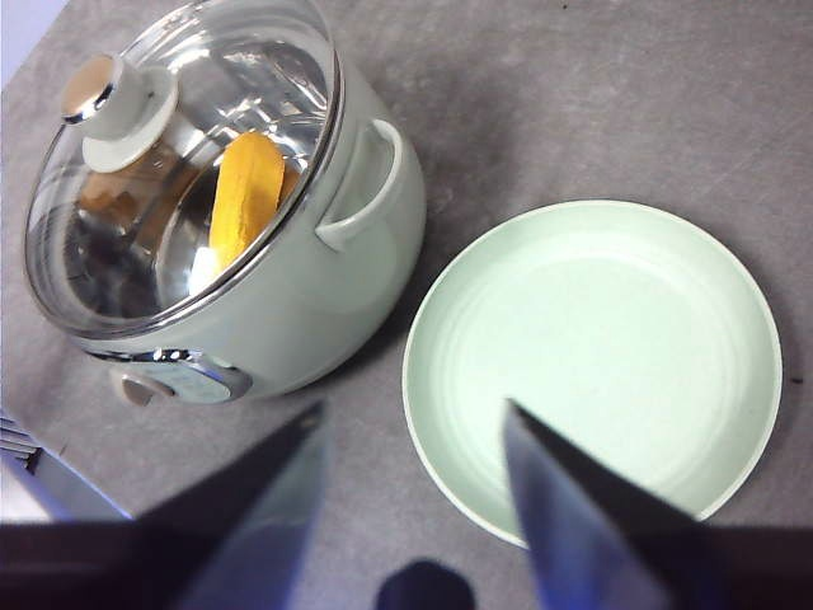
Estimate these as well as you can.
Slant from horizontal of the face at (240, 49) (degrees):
68
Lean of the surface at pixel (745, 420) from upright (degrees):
36
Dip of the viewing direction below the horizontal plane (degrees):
55
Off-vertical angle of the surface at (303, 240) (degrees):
9
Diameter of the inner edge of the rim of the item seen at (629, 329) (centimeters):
18.8
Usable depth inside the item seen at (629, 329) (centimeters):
2.3
